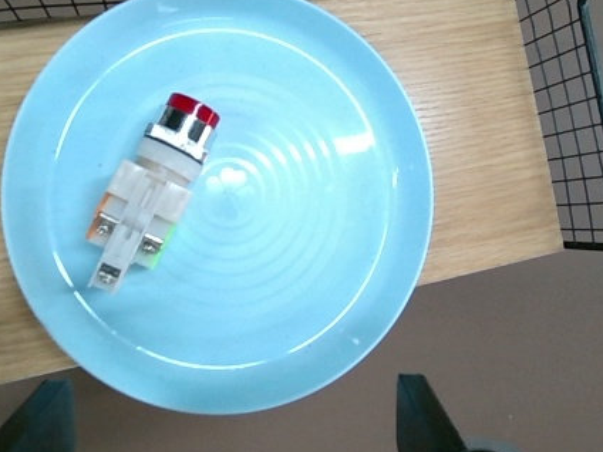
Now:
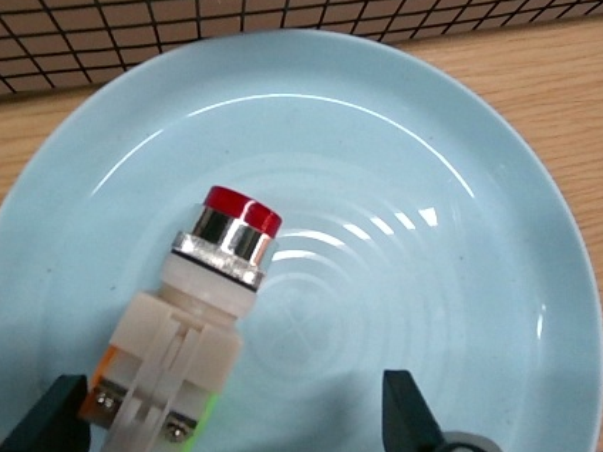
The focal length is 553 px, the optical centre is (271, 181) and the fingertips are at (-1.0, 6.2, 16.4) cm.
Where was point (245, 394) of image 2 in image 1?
[193, 236]
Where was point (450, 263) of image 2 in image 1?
[338, 154]
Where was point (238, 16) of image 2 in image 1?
out of view
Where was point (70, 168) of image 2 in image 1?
[69, 78]
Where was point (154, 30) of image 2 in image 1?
out of view
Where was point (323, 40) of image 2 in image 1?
out of view
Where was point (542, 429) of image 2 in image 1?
[390, 267]
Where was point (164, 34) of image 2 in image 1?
out of view
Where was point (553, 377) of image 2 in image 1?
[401, 232]
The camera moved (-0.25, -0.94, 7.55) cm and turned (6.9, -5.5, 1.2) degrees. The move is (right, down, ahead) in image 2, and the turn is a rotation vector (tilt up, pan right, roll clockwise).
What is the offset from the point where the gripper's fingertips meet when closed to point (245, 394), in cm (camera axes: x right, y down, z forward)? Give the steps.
In image 1: (193, 236)
Lens distortion: small
With the camera's turn undone = (193, 236) rotated by (-6.9, 5.5, -1.2) degrees = (248, 305)
Disparity in y = 305 - 394 = -89 px
Pixels from centre = 305 - 181 = 124 px
Depth = (focal length * move down - pixels from centre * move ahead) / disparity = (553 * (-0.94) - 124 * 7.55) / (-89) = (-519.82 - 936.2) / (-89) = -1456.02 / (-89) = 16.4 cm
Right of the camera = (x - centre x) * depth / focal length = (245 - 271) * 16.4 / 553 = -0.8 cm
Down from the camera = (y - centre y) * depth / focal length = (394 - 181) * 16.4 / 553 = 6.3 cm
From the fingertips = (right, down, depth) - fingertips = (-0.8, 6.3, 16.4) - (-1.0, 6.2, 16.4) = (0.2, 0.1, 0.0) cm
Would closing now pinch that exact spot? yes
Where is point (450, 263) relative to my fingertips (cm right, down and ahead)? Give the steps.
In image 1: (338, 154)
Lens distortion: small
With the camera's turn undone = (338, 154) rotated by (-6.9, 5.5, -1.2) degrees = (393, 219)
Disparity in x = 393 - 450 = -57 px
Pixels from centre = 393 - 271 = 122 px
Depth = (focal length * move right - pixels from centre * move ahead) / disparity = (553 * (-0.25) - 122 * 7.55) / (-57) = (-138.25 - 921.1) / (-57) = -1059.35 / (-57) = 18.6 cm
Right of the camera = (x - centre x) * depth / focal length = (450 - 271) * 18.6 / 553 = 6.0 cm
Down from the camera = (y - centre y) * depth / focal length = (263 - 181) * 18.6 / 553 = 2.8 cm
From the fingertips = (right, down, depth) - fingertips = (6.0, 2.8, 18.6) - (-1.0, 6.2, 16.4) = (7.0, -3.4, 2.2) cm
Would closing now pinch that exact spot? no
